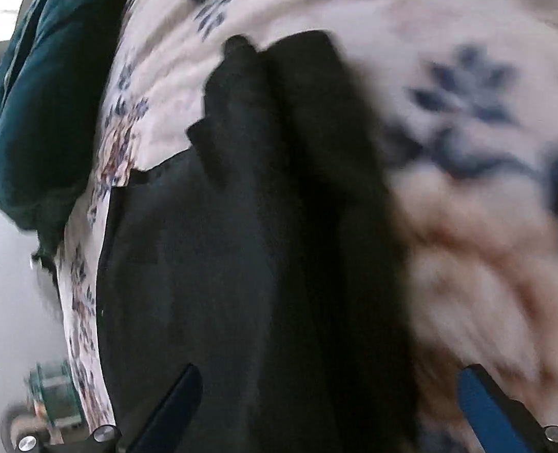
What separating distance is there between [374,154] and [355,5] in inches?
3.57

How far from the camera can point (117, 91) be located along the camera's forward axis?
0.400 m

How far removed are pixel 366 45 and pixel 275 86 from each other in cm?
4.8

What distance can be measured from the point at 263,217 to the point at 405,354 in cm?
8.2

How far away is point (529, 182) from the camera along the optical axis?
8.4cm

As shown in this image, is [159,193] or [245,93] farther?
[159,193]

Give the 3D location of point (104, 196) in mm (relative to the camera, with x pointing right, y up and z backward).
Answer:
(-256, 53, -412)

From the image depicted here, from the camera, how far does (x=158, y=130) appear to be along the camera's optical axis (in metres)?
0.290

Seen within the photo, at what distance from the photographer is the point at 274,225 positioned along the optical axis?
12.9 centimetres

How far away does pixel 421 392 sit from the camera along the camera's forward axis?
0.356ft

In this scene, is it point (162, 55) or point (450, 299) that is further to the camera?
point (162, 55)

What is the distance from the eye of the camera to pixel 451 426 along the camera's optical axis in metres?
0.097

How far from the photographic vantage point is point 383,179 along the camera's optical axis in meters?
0.125

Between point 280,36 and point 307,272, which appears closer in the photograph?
point 307,272

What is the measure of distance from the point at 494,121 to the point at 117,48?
56.9cm

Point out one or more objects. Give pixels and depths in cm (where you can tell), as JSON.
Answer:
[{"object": "blanket", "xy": [537, 236], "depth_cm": 8.2}, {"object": "dark teal pillow", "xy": [44, 118]}]

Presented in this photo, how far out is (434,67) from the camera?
0.109m

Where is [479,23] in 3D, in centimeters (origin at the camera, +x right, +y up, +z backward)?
(7.7, 9.1, -9.3)
